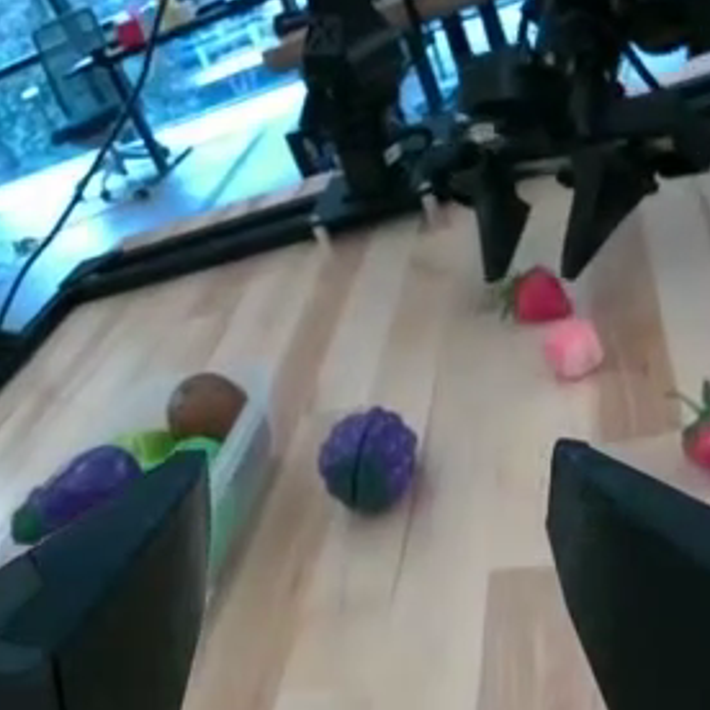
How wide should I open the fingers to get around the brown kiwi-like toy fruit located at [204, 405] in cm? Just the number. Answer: 4.3
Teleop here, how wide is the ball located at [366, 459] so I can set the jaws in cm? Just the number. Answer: 5.1
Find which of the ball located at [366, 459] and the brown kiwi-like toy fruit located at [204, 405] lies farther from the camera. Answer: brown kiwi-like toy fruit
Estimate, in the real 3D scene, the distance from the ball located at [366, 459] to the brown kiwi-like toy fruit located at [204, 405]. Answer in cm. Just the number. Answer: 11.1
